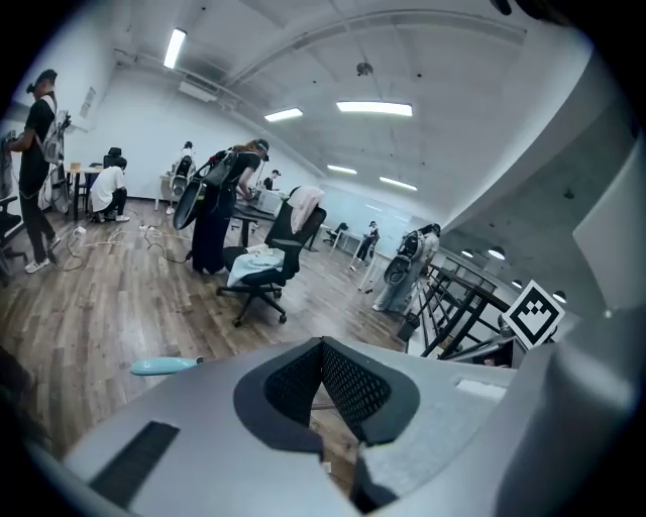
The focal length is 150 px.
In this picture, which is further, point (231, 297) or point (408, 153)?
point (408, 153)

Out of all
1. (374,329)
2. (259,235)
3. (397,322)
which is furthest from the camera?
(259,235)

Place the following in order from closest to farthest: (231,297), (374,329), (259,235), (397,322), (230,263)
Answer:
(230,263) → (231,297) → (374,329) → (397,322) → (259,235)

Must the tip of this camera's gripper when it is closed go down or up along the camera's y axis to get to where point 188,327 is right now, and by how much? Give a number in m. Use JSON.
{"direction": "down", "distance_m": 0.416}

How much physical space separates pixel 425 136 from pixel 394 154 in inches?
60.01

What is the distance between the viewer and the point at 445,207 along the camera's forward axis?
4.467 meters

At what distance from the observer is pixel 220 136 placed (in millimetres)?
3052

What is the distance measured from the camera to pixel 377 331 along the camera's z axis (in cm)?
169.2

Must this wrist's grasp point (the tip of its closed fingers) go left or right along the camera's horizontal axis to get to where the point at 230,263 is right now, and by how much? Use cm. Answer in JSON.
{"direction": "left", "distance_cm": 66.0}

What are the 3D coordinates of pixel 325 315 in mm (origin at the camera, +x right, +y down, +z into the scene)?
(48, 614, 1645)

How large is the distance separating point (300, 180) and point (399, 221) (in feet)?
13.514

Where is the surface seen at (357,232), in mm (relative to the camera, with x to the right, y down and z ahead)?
(1457, -1102, 5940)

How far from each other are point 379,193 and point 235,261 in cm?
595.9

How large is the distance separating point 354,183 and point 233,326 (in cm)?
654.9

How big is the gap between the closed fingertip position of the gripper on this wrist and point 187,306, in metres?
1.404

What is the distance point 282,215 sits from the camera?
1415 millimetres

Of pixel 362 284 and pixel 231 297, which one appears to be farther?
pixel 362 284

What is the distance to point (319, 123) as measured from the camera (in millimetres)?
3757

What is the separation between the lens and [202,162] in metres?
3.054

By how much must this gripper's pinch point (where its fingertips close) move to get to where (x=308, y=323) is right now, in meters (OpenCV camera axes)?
(-0.132, 0.560, 1.307)

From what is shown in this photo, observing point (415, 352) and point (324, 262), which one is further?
point (324, 262)

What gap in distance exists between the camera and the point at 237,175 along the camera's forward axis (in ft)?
3.764

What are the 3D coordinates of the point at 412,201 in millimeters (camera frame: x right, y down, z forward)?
(3361, -2180, 4965)

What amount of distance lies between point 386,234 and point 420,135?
3.408 m

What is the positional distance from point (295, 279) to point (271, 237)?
904 mm

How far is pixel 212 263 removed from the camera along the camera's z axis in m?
1.413

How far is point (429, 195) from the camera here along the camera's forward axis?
15.573 feet
